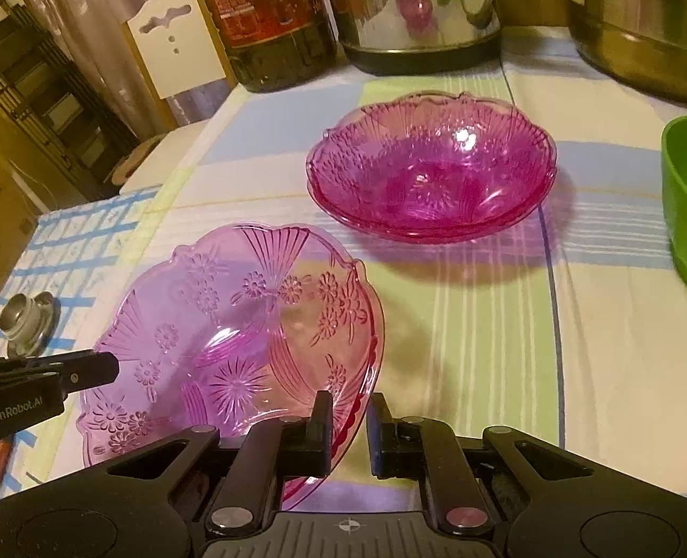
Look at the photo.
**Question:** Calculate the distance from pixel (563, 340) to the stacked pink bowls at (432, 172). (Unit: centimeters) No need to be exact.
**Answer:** About 17 cm

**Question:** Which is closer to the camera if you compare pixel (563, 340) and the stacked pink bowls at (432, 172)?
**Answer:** Pixel (563, 340)

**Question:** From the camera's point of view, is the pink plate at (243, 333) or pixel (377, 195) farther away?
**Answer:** Pixel (377, 195)

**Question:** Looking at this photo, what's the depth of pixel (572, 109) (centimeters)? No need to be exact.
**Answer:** About 34 cm

